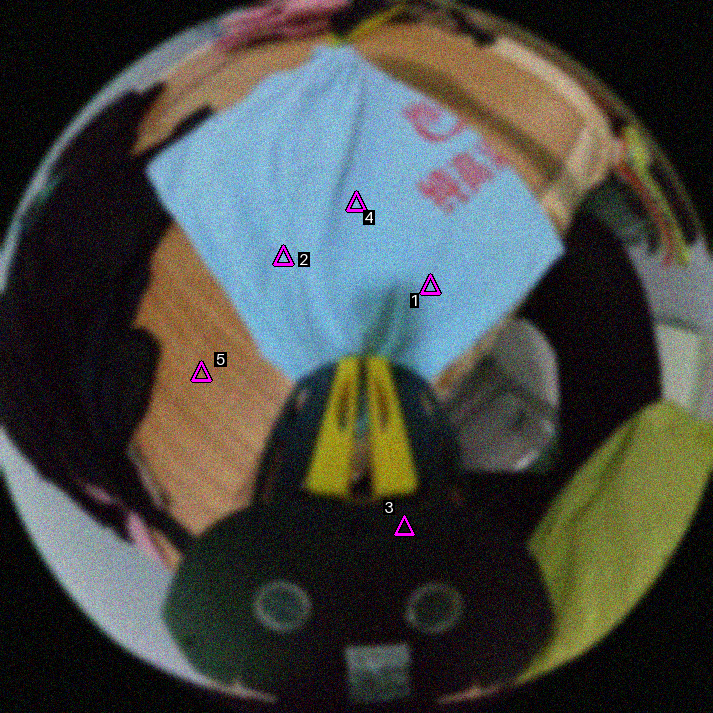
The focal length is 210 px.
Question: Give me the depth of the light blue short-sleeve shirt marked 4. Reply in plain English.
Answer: Somewhere near 14.8 cm.

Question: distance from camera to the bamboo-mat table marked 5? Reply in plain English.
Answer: Close to 19.7 cm.

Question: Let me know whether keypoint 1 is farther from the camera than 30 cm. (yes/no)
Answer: No.

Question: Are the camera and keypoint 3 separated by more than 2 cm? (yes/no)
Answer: Yes.

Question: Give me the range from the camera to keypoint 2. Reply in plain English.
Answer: The depth is 16.0 cm.

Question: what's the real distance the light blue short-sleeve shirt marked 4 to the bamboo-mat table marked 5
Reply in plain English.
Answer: My estimate is 23.4 cm.

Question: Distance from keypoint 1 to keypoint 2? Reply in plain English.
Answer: approx 13.0 cm

